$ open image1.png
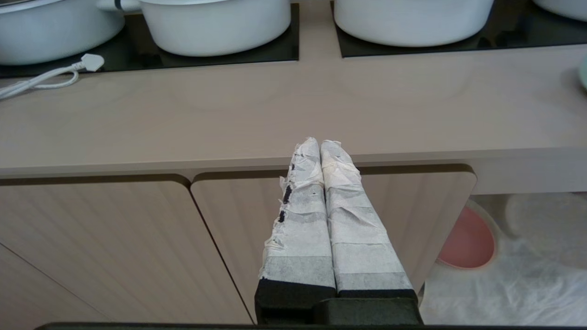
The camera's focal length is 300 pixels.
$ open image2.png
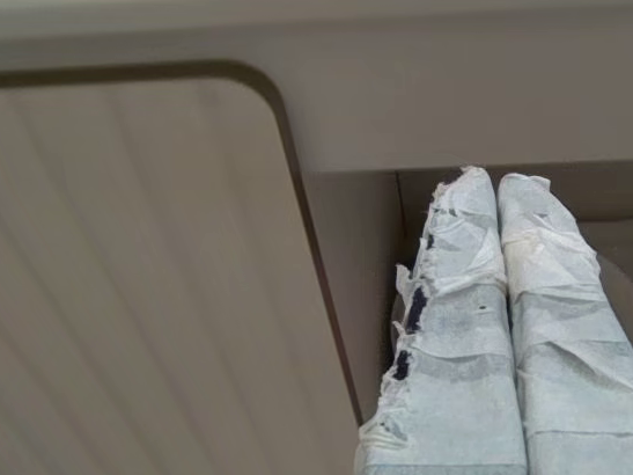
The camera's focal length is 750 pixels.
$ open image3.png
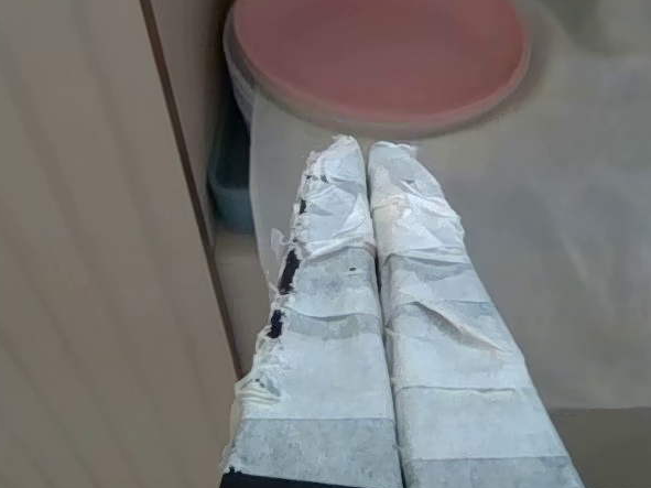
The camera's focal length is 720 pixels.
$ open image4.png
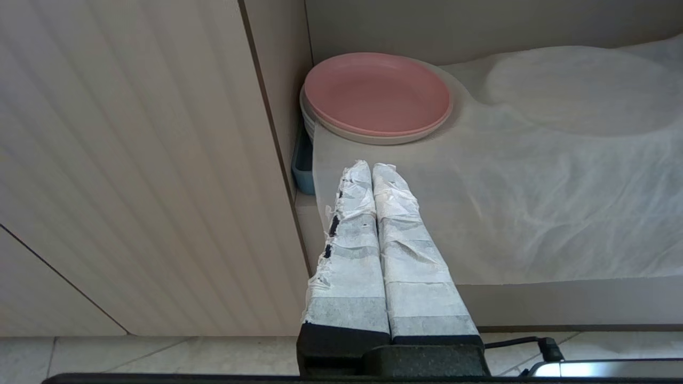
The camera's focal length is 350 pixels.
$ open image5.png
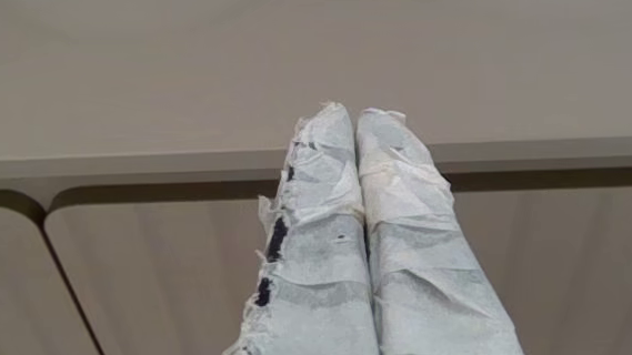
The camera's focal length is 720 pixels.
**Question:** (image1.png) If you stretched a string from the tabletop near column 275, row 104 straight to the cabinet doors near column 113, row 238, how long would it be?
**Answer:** Approx. 13.9 inches

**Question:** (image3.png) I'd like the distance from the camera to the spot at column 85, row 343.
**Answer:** Approx. 18.9 inches

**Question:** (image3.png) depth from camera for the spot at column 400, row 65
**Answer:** Approx. 18.5 inches

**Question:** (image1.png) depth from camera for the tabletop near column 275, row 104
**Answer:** Approx. 18.1 inches

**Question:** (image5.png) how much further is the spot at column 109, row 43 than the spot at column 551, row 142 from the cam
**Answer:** Approx. 3.0 inches

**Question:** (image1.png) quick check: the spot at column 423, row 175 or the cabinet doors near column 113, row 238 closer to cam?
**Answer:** The spot at column 423, row 175

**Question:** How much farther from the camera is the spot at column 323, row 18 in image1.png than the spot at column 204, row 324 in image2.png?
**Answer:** 10.0 inches

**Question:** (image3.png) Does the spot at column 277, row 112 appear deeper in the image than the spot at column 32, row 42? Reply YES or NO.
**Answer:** YES

